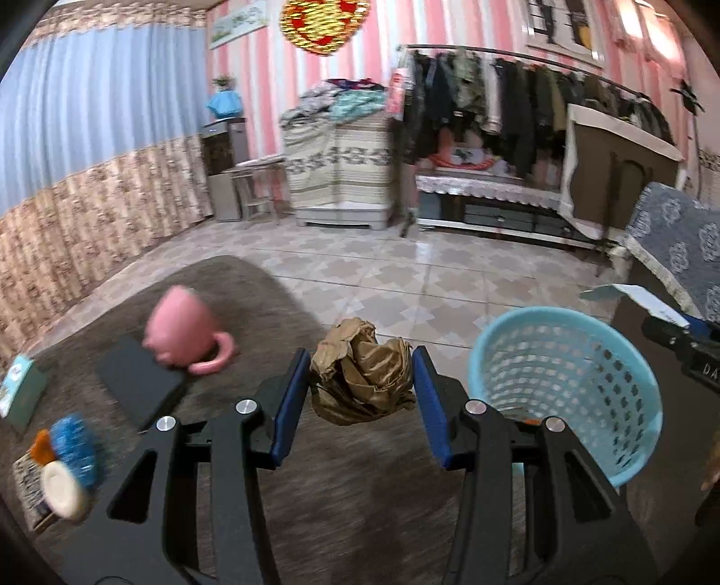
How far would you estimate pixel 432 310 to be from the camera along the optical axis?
1.149 m

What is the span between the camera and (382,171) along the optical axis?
175.7 centimetres

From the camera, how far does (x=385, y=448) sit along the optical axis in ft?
0.585

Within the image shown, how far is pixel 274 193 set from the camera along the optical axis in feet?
7.945

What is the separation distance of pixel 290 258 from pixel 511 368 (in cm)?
148.5

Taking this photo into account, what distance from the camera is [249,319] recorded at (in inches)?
12.15

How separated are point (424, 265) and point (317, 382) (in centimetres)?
145.1

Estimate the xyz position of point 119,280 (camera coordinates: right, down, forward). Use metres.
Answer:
(-1.910, -0.045, 1.603)

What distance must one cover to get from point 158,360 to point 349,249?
1.527 metres

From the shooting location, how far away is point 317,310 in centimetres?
119.1

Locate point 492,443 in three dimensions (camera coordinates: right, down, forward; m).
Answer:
(0.033, 0.039, 0.055)

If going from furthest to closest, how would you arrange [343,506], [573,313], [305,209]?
[305,209] → [573,313] → [343,506]

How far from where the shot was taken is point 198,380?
0.756 ft

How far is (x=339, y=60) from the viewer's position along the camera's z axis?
5.747 ft

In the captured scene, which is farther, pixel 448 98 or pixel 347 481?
pixel 448 98

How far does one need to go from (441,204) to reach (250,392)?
6.063ft

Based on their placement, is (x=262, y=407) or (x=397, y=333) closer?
(x=262, y=407)

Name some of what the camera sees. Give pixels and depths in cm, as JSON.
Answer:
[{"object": "crumpled brown paper wad", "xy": [363, 375], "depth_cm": 10.4}, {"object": "blue basket", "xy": [567, 387], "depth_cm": 31.0}, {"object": "grey rug", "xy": [323, 495], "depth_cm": 14.7}]
